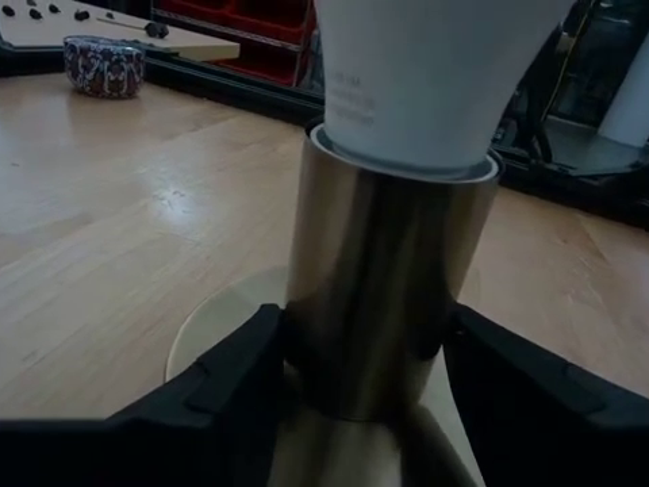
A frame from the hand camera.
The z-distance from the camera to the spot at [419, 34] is 6 centimetres.
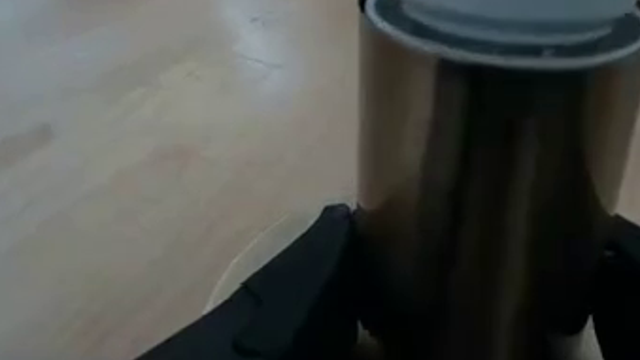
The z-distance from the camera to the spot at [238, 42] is 25 centimetres.
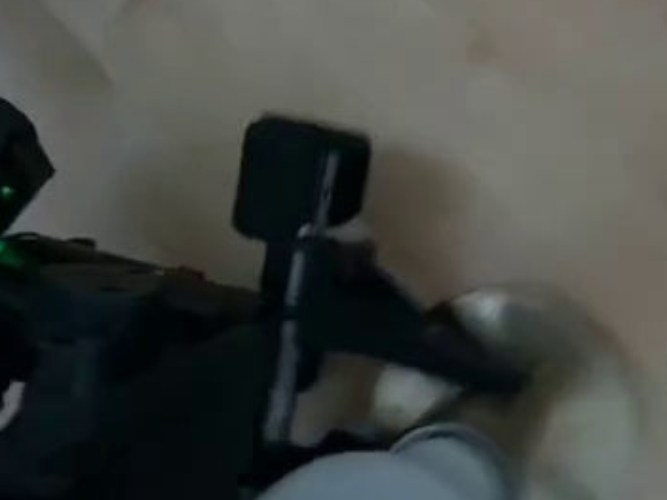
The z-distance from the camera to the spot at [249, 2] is 28 centimetres.
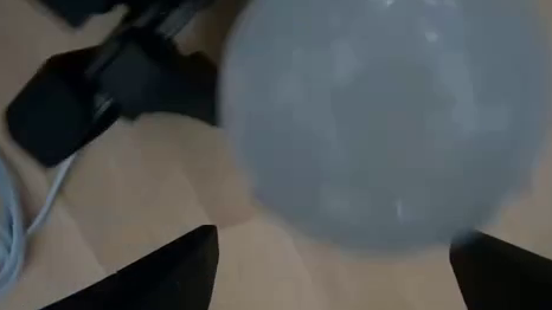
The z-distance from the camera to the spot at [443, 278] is 23 centimetres.
